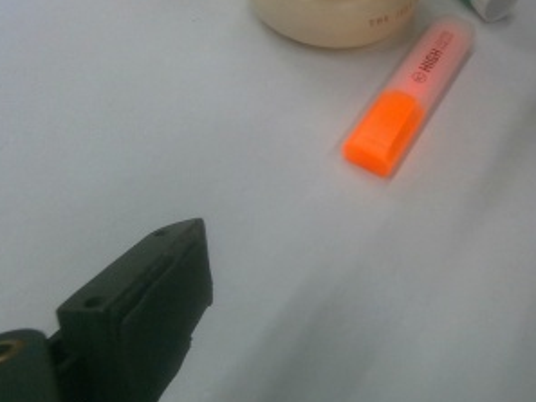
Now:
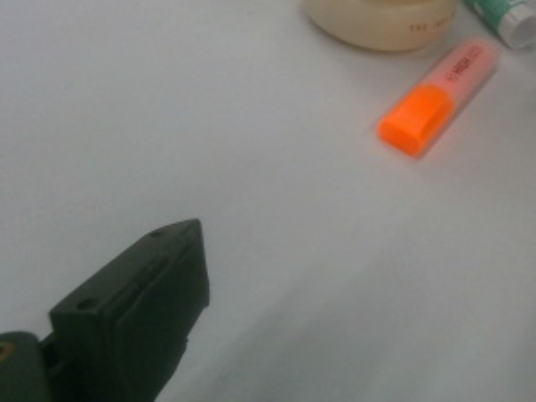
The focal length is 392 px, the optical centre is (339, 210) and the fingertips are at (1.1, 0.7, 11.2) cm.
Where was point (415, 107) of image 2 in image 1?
[381, 122]
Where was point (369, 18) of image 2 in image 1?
[322, 18]
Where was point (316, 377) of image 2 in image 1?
out of view
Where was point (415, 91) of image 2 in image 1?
[380, 100]
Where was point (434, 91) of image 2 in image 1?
[400, 97]
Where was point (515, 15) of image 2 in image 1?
out of view
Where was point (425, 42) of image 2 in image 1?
[389, 32]
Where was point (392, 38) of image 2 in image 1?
[351, 35]
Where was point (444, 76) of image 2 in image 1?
[412, 77]
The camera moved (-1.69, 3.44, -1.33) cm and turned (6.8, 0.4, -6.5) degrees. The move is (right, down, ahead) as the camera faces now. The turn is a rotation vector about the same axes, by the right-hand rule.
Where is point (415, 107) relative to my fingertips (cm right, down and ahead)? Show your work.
Same point in image 1: (381, 122)
Lens distortion: small
Without the rotation = (381, 122) rotated by (-6.8, -0.4, 6.5) degrees = (384, 175)
Disparity in y = 175 − 107 = 68 px
Pixels from centre = 175 − 210 = -35 px
Depth = (focal length × move down − pixels from centre × move ahead) / disparity = (392 × 3.44 − (-35) × (-1.33)) / 68 = (1348.48 − 46.55) / 68 = 1301.93 / 68 = 19.1 cm
Right of the camera = (x − centre x) × depth / focal length = (415 − 339) × 19.1 / 392 = 3.7 cm
Down from the camera = (y − centre y) × depth / focal length = (107 − 210) × 19.1 / 392 = -5.0 cm
From the fingertips = (right, down, depth) − fingertips = (3.7, -5.0, 19.1) − (1.1, 0.7, 11.2) = (2.6, -5.7, 7.9) cm
Between the fingers? no
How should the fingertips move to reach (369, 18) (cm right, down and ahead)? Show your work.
Same point in image 1: (322, 18)
Lens distortion: small
Without the rotation = (322, 18) rotated by (-6.8, -0.4, 6.5) degrees = (338, 72)
Disparity in y = 72 − 18 = 54 px
Pixels from centre = 72 − 210 = -138 px
Depth = (focal length × move down − pixels from centre × move ahead) / disparity = (392 × 3.44 − (-138) × (-1.33)) / 54 = (1348.48 − 183.54) / 54 = 1164.94 / 54 = 21.6 cm
Right of the camera = (x − centre x) × depth / focal length = (369 − 339) × 21.6 / 392 = 1.7 cm
Down from the camera = (y − centre y) × depth / focal length = (18 − 210) × 21.6 / 392 = -10.6 cm
From the fingertips = (right, down, depth) − fingertips = (1.7, -10.6, 21.6) − (1.1, 0.7, 11.2) = (0.6, -11.3, 10.4) cm
Between the fingers? no
